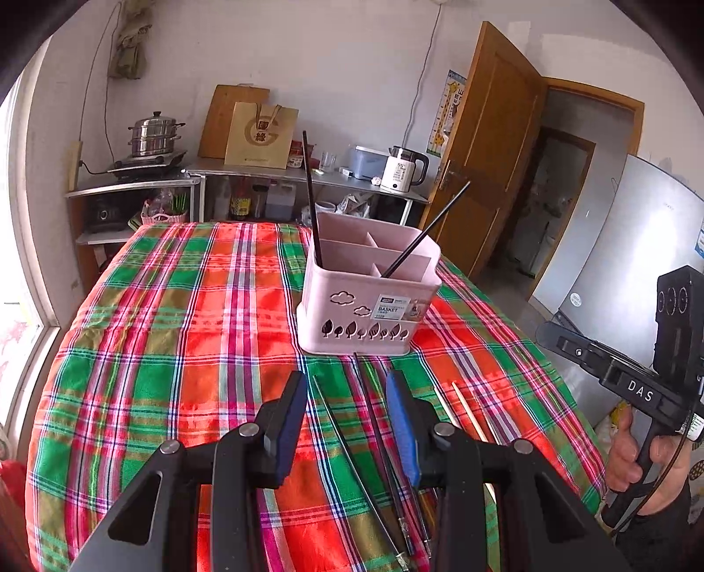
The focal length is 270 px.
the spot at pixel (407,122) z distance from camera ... 1.416 m
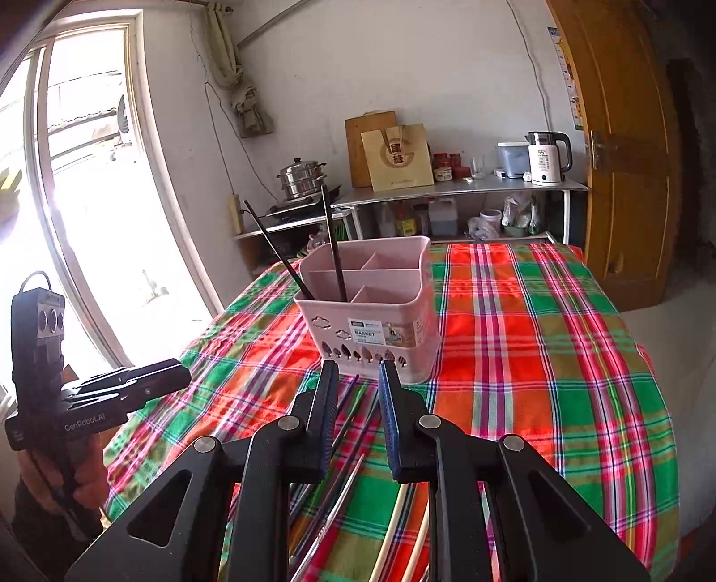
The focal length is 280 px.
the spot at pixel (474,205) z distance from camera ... 1.421 m
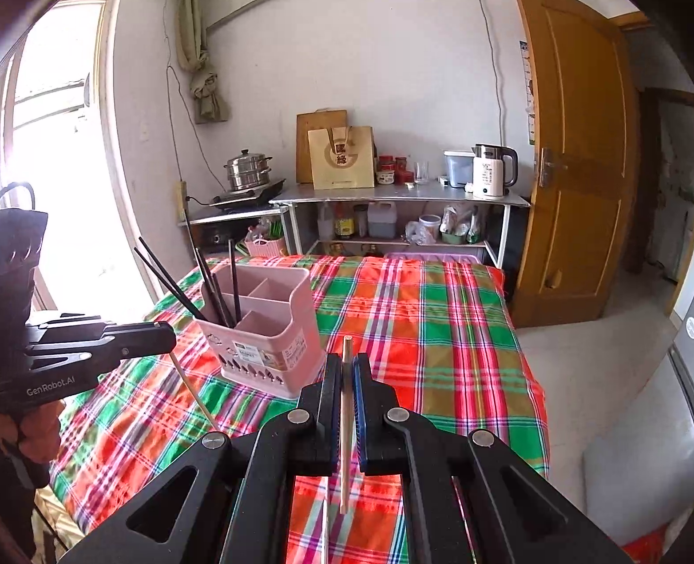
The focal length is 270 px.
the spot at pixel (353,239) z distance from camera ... 1.603 m
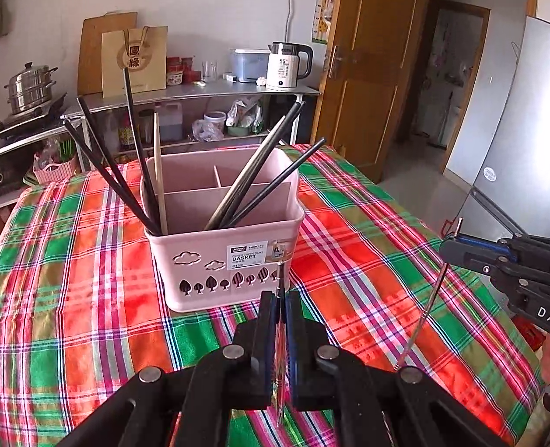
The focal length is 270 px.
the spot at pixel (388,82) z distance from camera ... 1.449 m
